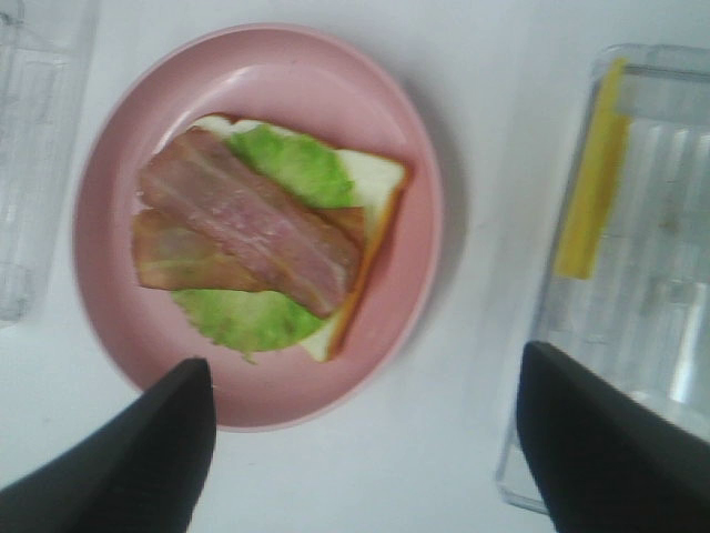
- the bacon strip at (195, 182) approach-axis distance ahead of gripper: 18.2 cm.
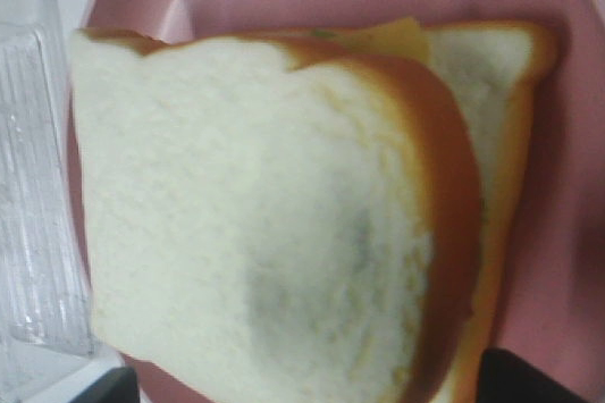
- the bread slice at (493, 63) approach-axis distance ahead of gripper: 3.5 cm.
